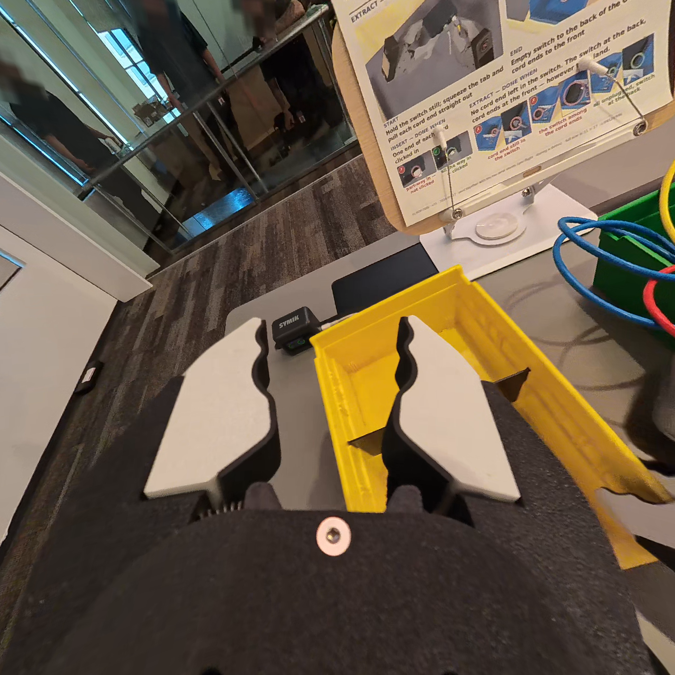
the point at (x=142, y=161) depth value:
4.08 meters.
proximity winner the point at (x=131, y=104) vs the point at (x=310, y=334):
The point at (x=310, y=334).
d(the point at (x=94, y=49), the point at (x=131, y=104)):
0.78 meters.
